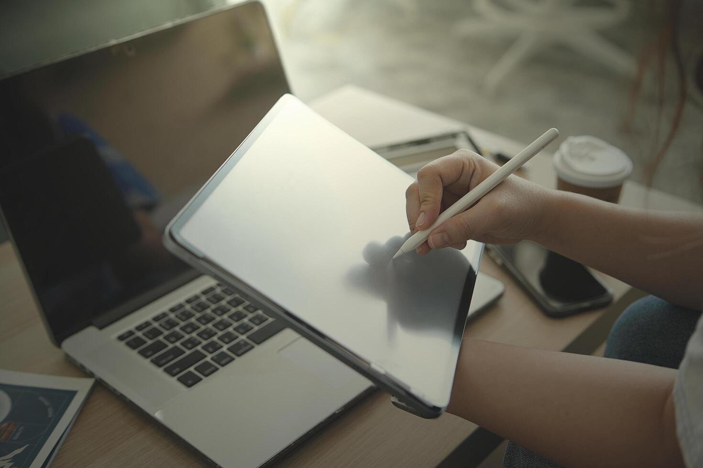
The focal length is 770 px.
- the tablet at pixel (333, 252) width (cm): 19.0
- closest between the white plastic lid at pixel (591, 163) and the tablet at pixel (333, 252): tablet
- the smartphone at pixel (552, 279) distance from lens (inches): 30.1
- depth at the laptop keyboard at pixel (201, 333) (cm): 70.4
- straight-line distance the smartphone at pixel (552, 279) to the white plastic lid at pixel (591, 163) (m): 0.139
